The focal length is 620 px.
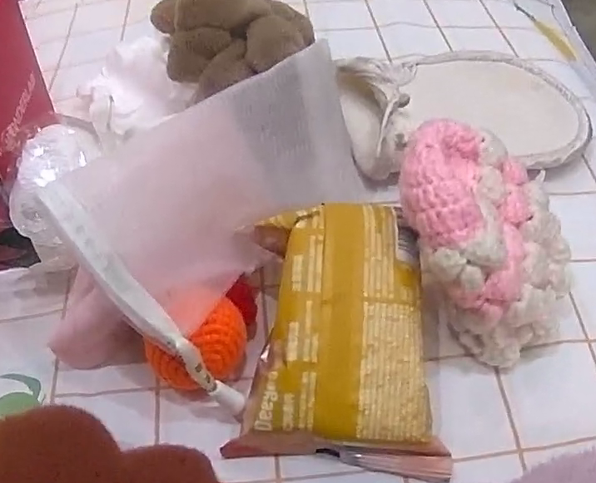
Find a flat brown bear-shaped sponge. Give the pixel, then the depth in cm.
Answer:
(57, 480), 19.1 cm

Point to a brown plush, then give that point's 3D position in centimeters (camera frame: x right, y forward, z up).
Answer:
(232, 32), at (-3.0, 28.6, 10.1)

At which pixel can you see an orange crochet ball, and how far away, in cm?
[206, 340], 23.4 cm

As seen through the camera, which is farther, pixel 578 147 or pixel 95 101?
pixel 95 101

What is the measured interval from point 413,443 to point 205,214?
0.404 ft

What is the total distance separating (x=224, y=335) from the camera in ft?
0.787

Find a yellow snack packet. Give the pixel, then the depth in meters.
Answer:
(349,331), 0.227 meters

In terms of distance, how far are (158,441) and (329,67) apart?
0.601 ft

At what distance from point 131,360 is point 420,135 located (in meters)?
0.159

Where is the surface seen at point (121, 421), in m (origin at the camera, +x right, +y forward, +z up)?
(-0.076, 0.250, -0.075)

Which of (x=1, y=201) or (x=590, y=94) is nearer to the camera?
(x=1, y=201)

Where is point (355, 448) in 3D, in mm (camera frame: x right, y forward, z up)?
(22, 225, -77)

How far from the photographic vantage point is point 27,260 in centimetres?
31.2

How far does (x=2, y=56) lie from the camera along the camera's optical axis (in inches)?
11.42

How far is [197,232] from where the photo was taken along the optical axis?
252mm

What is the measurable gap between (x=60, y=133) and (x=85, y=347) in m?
0.105

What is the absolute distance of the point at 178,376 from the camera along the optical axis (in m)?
0.243

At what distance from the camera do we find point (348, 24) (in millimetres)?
464

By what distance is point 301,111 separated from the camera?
0.280 meters

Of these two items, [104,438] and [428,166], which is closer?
[104,438]

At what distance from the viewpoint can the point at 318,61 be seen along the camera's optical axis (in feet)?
0.919
